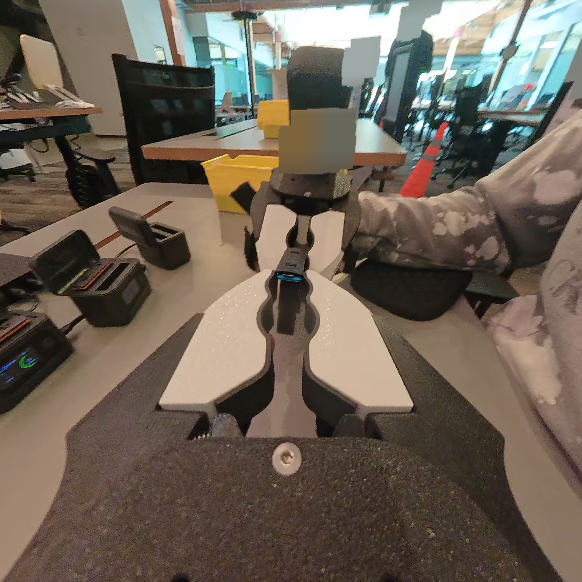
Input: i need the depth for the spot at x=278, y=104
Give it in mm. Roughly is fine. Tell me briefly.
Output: It's about 777 mm away.
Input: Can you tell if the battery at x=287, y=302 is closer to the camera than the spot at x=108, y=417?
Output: No
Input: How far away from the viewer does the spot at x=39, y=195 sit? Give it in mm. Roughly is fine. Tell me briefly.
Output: Estimated at 2787 mm.
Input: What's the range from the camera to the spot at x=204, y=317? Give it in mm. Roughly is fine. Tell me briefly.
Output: 91 mm from the camera.
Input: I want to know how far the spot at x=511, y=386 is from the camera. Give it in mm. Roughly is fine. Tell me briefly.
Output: About 225 mm.
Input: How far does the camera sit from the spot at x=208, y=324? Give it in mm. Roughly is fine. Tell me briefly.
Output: It's about 88 mm away.
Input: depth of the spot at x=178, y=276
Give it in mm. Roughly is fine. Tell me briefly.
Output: I'd estimate 363 mm.
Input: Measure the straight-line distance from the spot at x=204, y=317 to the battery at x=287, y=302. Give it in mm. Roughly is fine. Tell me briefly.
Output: Close to 58 mm.
